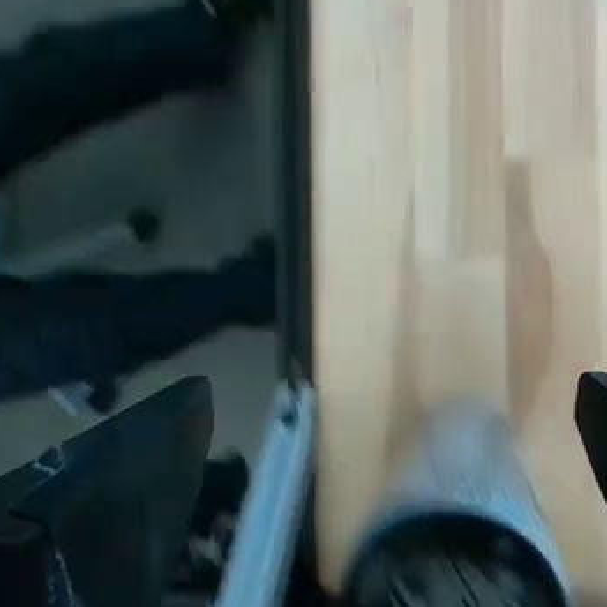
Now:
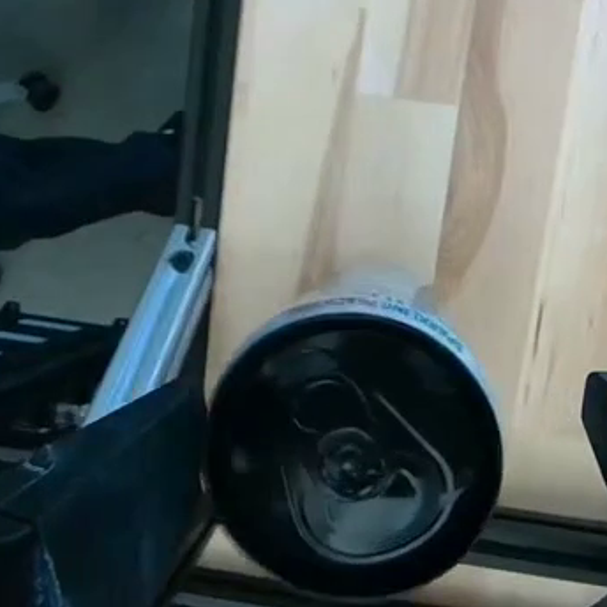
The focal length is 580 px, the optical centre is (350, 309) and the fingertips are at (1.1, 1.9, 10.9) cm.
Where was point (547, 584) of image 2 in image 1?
out of view
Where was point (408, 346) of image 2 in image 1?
[494, 537]
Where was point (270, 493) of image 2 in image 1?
out of view
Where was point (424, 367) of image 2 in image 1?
[508, 552]
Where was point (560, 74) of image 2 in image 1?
[589, 218]
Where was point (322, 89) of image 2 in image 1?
[385, 263]
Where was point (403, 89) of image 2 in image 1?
[454, 251]
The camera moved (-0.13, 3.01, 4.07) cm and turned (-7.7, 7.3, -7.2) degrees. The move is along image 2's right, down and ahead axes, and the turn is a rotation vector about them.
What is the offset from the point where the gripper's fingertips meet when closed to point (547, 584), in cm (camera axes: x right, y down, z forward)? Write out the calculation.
Same point in image 1: out of view, so can't triangulate
Estimated depth ≈ 25.4 cm
Right of the camera ≈ 8.7 cm
Down from the camera ≈ 12.2 cm
From the fingertips = (right, down, depth) − fingertips = (8.7, 12.2, 25.4) − (1.1, 1.9, 10.9) = (7.6, 10.3, 14.5) cm
Is that point where the fingertips would close? no
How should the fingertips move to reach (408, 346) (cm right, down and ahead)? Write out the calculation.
Same point in image 1: (494, 537)
Lens distortion: small
Without the rotation = (494, 537) rotated by (7.7, -7.3, 7.2) degrees = (390, 458)
Shift in y = 458 − 346 = 112 px
Pixels from centre = 458 − 309 = 149 px
Depth = (focal length × move down − pixels from centre × move ahead) ÷ shift = (580 × 3.01 − 149 × 4.07) ÷ 112 = (1745.8 − 606.43) ÷ 112 = 1139.37 ÷ 112 = 10.2 cm
Right of the camera = (x − centre x) × depth ÷ focal length = (408 − 350) × 10.2 ÷ 580 = 1.0 cm
Down from the camera = (y − centre y) × depth ÷ focal length = (346 − 309) × 10.2 ÷ 580 = 0.7 cm
From the fingertips = (right, down, depth) − fingertips = (1.0, 0.7, 10.2) − (1.1, 1.9, 10.9) = (-0.1, -1.2, -0.7) cm
Is that point where the fingertips would close? maybe
